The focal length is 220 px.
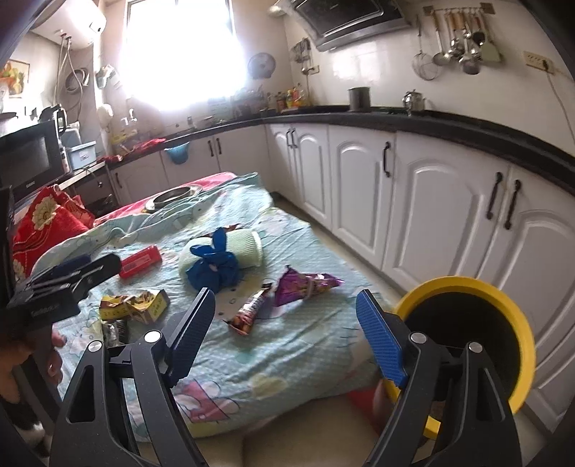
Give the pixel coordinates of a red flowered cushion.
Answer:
(46,222)

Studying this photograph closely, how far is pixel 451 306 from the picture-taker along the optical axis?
29.4 cm

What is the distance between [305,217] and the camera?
61.74 inches

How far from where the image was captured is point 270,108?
1923 millimetres

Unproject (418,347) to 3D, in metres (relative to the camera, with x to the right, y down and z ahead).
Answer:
(0.049, 0.041, 0.063)

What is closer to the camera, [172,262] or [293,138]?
[172,262]

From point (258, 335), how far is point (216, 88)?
2.25 m

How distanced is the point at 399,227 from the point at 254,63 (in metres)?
2.10

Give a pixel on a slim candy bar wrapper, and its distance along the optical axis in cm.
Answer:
[251,309], 23.3 cm

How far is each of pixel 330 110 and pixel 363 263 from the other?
932 millimetres

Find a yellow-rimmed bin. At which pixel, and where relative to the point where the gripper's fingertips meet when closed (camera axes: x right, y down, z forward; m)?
(463, 284), offset (0.304, 0.047, 0.151)

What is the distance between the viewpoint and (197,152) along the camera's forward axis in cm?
146.4

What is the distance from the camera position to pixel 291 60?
1773 mm

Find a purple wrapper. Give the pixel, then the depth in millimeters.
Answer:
[305, 284], 250 millimeters

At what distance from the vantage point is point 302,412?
0.651 ft

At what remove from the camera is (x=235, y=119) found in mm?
1852

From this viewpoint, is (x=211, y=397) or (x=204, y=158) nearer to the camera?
(x=211, y=397)

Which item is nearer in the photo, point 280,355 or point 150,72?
point 280,355

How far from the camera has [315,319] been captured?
0.23 m

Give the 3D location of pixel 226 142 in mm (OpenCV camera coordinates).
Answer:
(-449, -710, 1526)

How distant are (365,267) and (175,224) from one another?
92.2 cm
